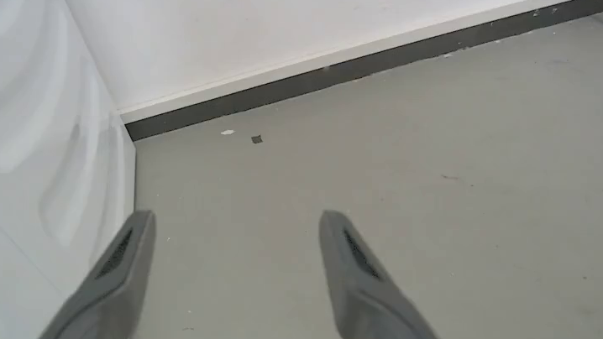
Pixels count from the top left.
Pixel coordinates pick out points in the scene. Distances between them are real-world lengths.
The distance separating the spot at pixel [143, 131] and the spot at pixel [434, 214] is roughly 0.537 m.
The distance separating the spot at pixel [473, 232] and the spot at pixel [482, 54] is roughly 0.434 m.
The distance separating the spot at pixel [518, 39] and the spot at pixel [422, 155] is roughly 0.379 m.
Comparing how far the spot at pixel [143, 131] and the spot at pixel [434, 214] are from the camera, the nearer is the spot at pixel [434, 214].
